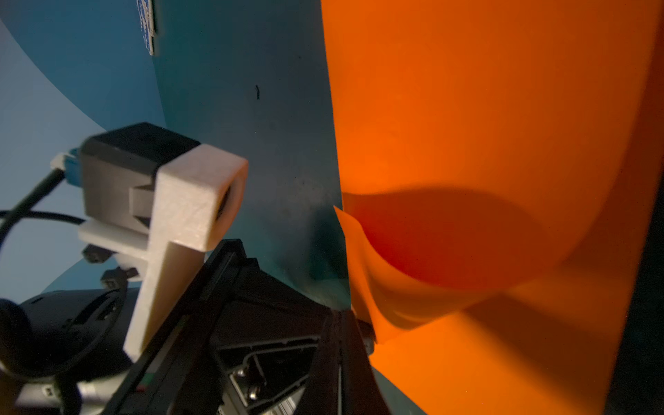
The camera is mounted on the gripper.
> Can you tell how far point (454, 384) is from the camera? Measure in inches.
3.9
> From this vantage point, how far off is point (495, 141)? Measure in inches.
2.7
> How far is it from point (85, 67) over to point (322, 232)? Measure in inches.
24.3
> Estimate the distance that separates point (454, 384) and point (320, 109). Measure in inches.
5.3
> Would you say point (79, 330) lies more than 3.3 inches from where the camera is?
yes
